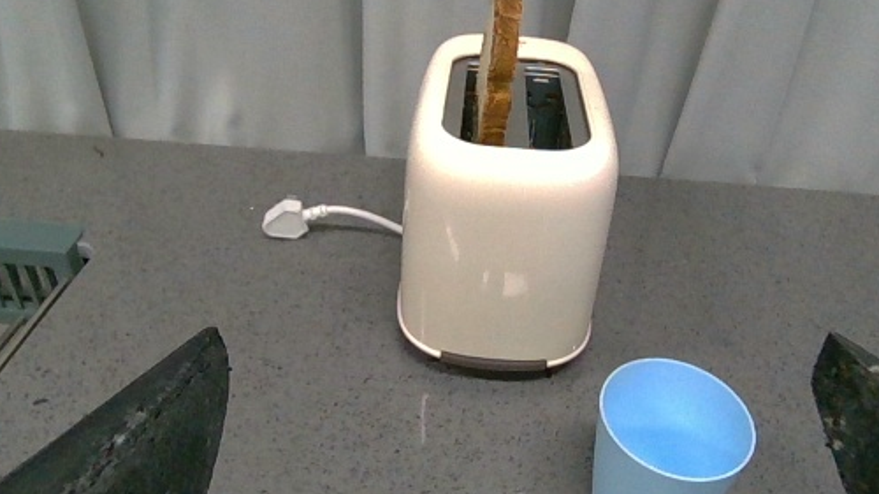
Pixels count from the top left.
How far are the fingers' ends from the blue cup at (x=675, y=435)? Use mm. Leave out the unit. 336
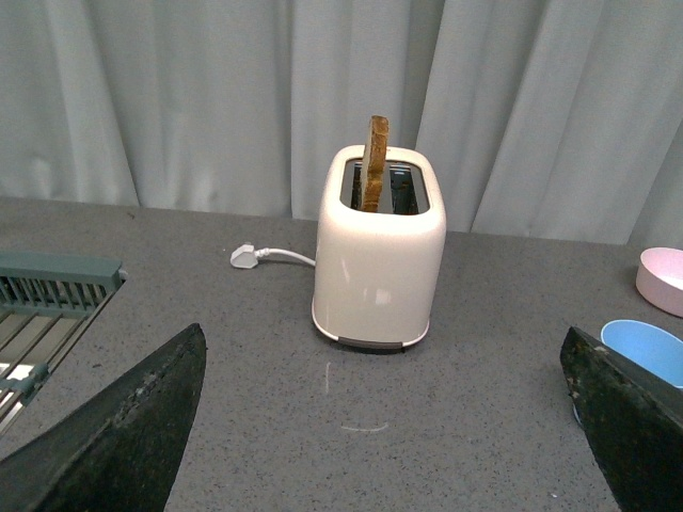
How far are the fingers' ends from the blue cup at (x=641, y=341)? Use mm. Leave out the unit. 416
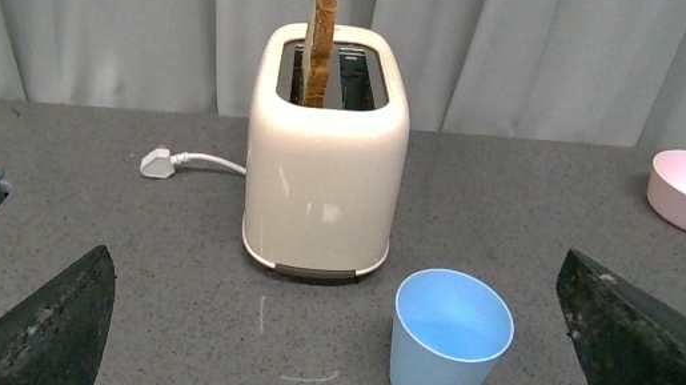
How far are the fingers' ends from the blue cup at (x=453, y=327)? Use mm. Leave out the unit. 335
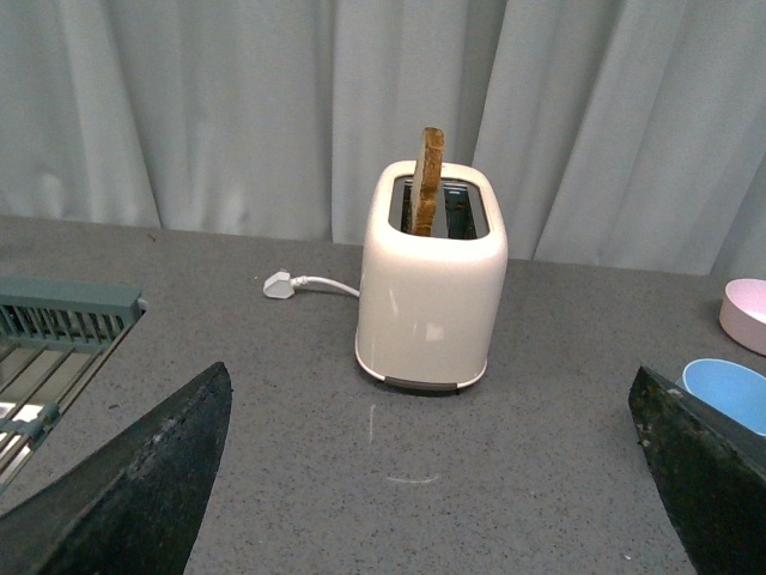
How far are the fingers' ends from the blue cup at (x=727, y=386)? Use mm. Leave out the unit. 422
